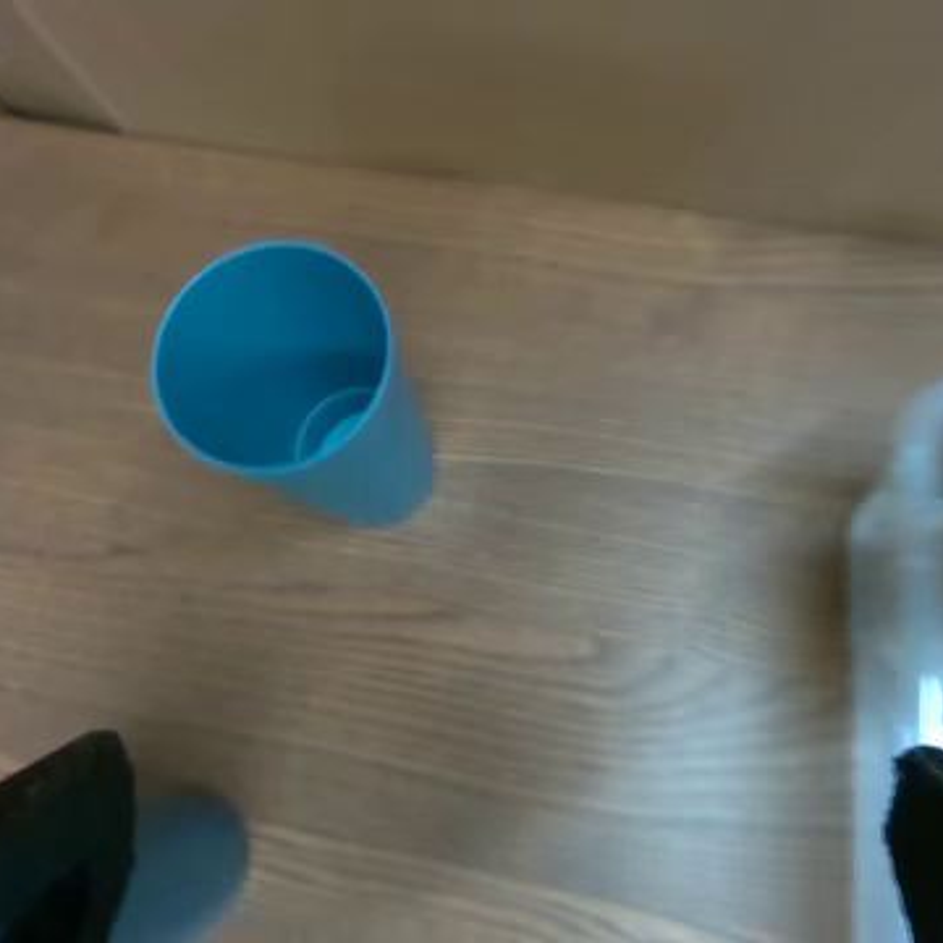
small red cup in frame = No
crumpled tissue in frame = No
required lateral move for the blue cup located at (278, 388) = Left
